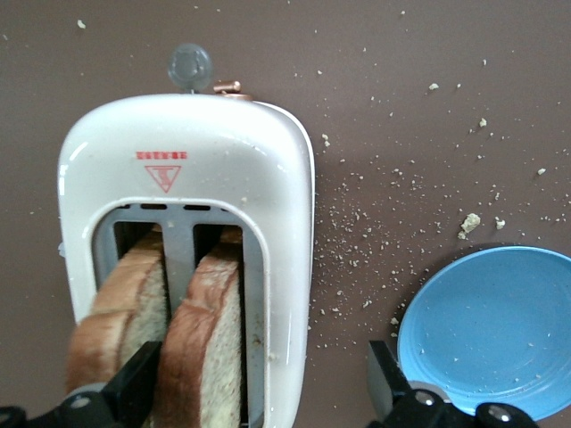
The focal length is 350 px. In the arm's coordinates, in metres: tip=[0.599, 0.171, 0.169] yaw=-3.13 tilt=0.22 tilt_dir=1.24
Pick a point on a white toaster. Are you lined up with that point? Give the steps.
White toaster: pixel (192, 170)
Spot straight below the gripper: (270, 328)
Gap right in the image ≈ -0.034 m
Gap up in the image ≈ 0.081 m
Image right, in the arm's axes = (cos(yaw), sin(yaw)) = (cos(-3.13), sin(-3.13)) = (-1.000, -0.012)
Image up, in the arm's axes = (-sin(yaw), cos(yaw)) = (0.012, -1.000)
Move = gap right × image right + gap up × image up = -0.034 × (-1.000, -0.012) + 0.081 × (0.012, -1.000) = (0.035, -0.081) m
Goal = tip + move = (0.599, 0.171) + (0.035, -0.081) = (0.634, 0.090) m
Distance to move = √(0.035² + (-0.081)²) = 0.088 m
Lined up (within 0.02 m)? 0.088 ≥ 0.02, so no
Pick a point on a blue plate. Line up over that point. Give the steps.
Blue plate: pixel (495, 331)
Spot straight below the gripper: (270, 328)
Gap right in the image ≈ 0.206 m
Gap up in the image ≈ -0.107 m
Image right, in the arm's axes = (cos(yaw), sin(yaw)) = (cos(-3.13), sin(-3.13)) = (-1.000, -0.012)
Image up, in the arm's axes = (-sin(yaw), cos(yaw)) = (0.012, -1.000)
Move = gap right × image right + gap up × image up = 0.206 × (-1.000, -0.012) + (-0.107) × (0.012, -1.000) = (-0.207, 0.105) m
Goal = tip + move = (0.599, 0.171) + (-0.207, 0.105) = (0.392, 0.276) m
Distance to move = √((-0.207)² + 0.105²) = 0.232 m
Lined up before the move (within 0.02 m)? 0.232 ≥ 0.02, so no
